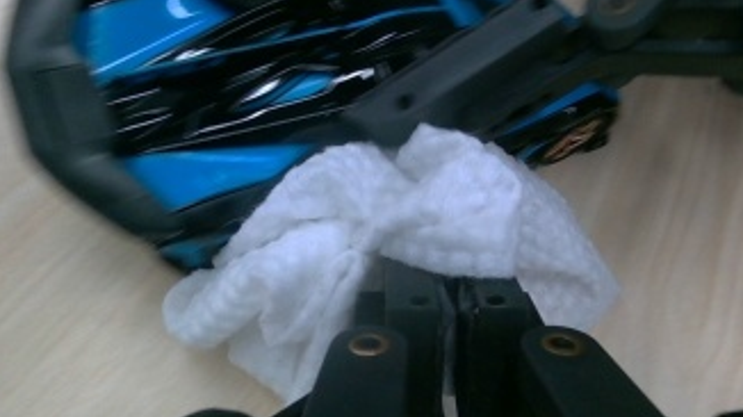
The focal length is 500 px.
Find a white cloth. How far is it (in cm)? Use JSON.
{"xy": [447, 208], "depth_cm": 8.1}
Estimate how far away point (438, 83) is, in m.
0.09
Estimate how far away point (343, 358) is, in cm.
6.1
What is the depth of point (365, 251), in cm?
8.1
